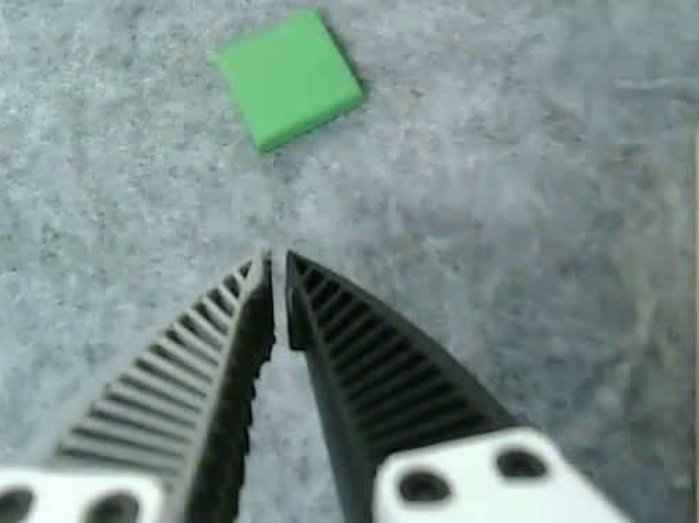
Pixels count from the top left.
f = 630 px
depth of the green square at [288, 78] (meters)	0.191
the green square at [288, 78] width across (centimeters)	3.7
